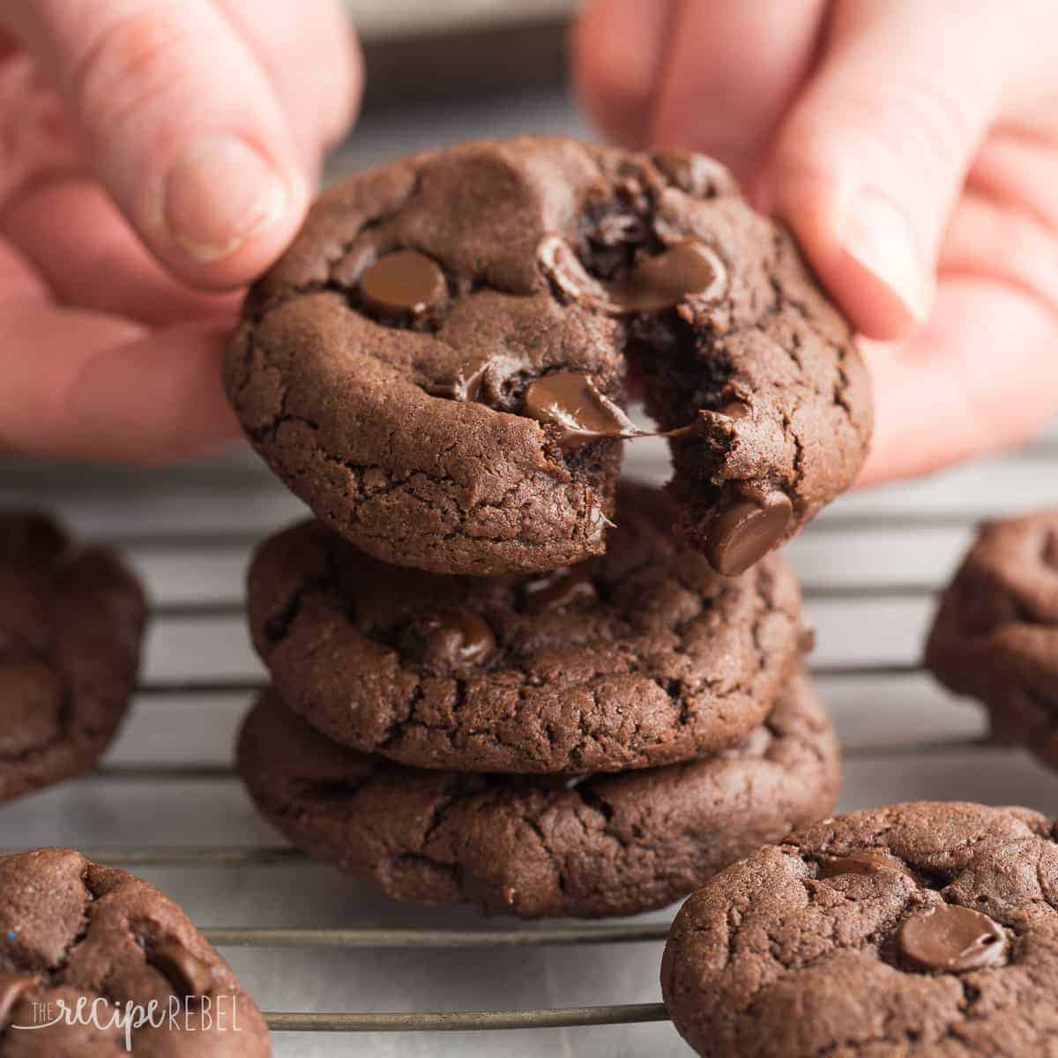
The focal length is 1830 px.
How much distance separates the camera from the chocolate cookie at column 539, row 349, in mm?
Answer: approximately 192mm
Measure longest side of the chocolate cookie at column 539, row 349. (Unit: mm)
Answer: approximately 67mm
